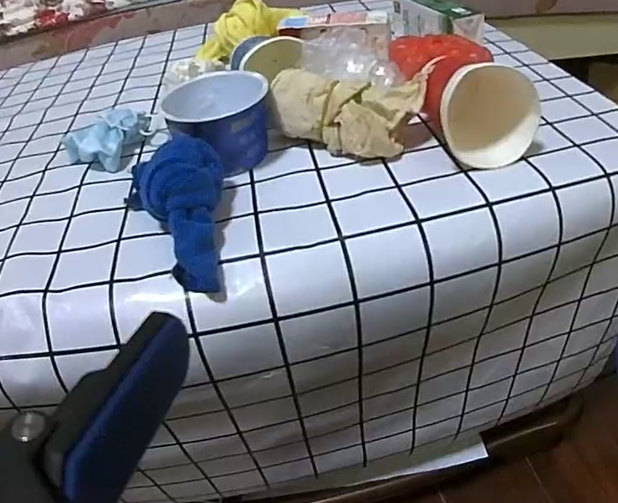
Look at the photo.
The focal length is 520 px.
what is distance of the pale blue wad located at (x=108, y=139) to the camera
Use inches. 15.0
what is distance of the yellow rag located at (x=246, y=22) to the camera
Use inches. 19.7
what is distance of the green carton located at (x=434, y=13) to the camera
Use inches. 17.4
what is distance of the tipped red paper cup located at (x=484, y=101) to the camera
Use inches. 11.6
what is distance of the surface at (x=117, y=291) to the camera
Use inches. 11.0
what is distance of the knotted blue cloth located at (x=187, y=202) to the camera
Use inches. 11.2
